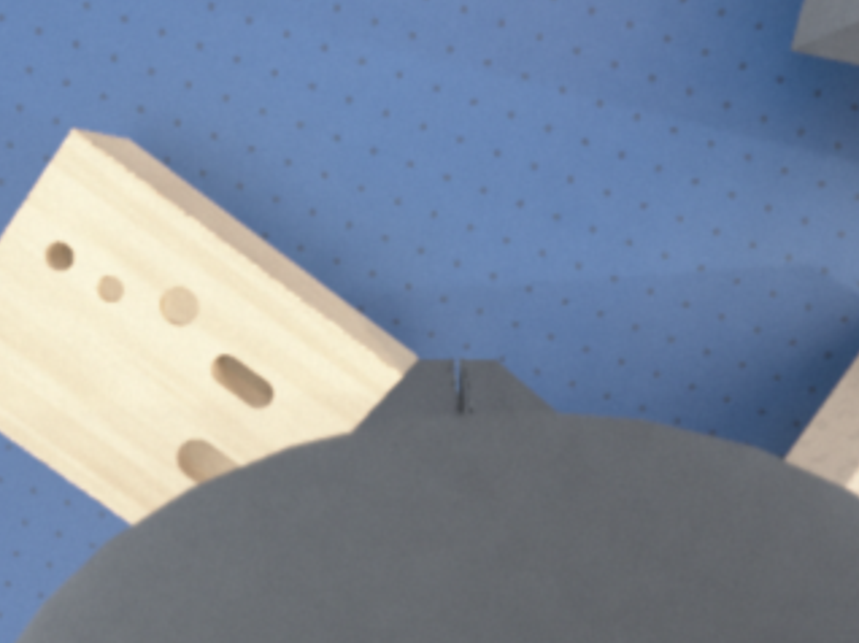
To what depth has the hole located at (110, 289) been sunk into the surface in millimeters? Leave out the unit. 4
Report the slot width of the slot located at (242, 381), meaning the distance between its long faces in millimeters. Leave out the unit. 10
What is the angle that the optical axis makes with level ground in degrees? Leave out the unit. 80
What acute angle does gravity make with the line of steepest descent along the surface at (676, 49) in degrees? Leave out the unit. 90
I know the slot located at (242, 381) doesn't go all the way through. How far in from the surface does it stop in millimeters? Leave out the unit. 14
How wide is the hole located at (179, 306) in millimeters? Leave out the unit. 12
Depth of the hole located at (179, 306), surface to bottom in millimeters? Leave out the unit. 4
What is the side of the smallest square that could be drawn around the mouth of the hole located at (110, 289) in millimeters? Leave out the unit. 8
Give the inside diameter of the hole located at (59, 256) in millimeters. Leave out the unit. 9
